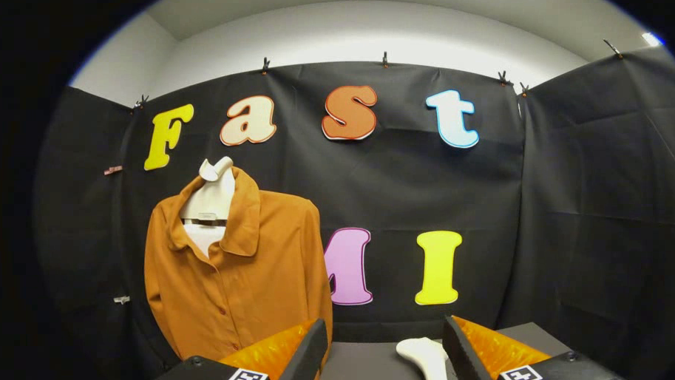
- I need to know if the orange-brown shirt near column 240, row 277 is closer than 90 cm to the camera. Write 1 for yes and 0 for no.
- 1
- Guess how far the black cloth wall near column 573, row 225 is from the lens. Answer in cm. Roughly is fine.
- 51 cm
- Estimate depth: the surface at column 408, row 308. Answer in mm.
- 744 mm
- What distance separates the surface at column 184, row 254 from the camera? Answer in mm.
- 401 mm
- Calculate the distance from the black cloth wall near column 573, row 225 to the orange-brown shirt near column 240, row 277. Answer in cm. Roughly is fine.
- 96 cm
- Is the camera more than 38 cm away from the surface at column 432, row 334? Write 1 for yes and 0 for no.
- 1
